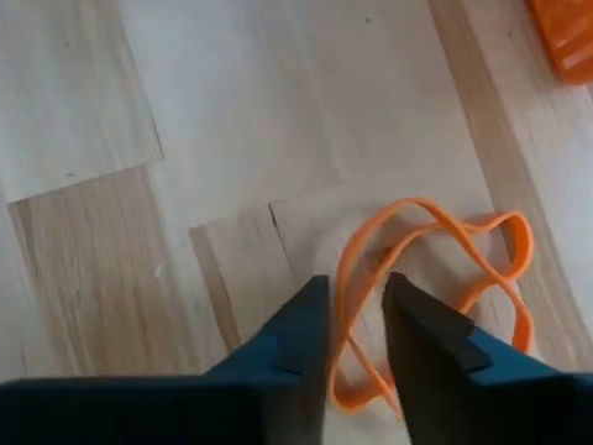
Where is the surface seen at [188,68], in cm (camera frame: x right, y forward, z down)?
(-3.1, 11.8, -4.4)

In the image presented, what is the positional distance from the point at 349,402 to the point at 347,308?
0.089 ft

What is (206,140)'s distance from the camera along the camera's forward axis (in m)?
0.117

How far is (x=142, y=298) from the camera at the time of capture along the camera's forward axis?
0.377 ft

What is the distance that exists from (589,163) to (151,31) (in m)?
0.142

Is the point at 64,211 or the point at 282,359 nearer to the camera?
the point at 282,359

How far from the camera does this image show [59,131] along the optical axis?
116 mm

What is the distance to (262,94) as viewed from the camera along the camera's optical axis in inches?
4.68

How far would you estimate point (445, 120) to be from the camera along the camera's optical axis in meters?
0.121

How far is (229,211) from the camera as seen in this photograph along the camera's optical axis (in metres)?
0.117

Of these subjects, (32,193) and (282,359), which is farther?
(32,193)

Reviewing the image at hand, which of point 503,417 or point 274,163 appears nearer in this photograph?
point 503,417

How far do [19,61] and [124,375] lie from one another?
0.092 metres

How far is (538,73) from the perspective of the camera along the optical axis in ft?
0.405

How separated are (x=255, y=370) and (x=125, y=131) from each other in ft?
0.281

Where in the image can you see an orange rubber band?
(440, 291)

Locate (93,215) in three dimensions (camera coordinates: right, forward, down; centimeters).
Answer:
(-5.6, 11.5, -0.2)

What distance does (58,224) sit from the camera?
0.376 feet
